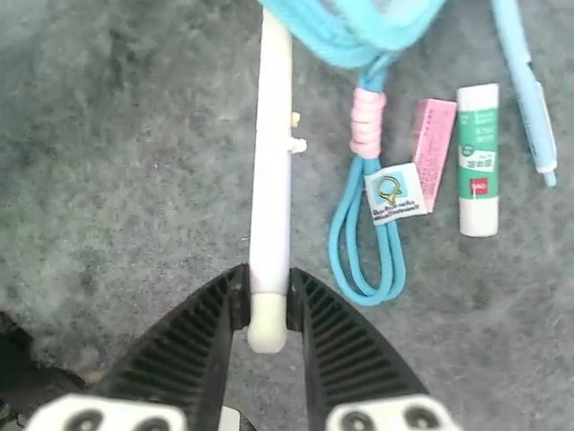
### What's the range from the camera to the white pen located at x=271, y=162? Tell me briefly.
Approximately 5.5 in.

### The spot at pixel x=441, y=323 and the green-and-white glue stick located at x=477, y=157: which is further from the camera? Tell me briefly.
the spot at pixel x=441, y=323

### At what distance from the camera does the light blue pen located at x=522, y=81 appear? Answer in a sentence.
It's roughly 8.6 in from the lens.

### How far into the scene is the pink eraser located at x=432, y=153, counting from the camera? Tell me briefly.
Depth: 8.4 in.

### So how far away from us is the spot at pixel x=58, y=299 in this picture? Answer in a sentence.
The camera is 8.9 in from the spot at pixel x=58, y=299.

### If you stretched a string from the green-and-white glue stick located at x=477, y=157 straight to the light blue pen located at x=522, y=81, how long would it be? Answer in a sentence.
I get 1.9 in.

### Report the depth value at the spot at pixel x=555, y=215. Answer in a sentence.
It's about 9.6 in away.

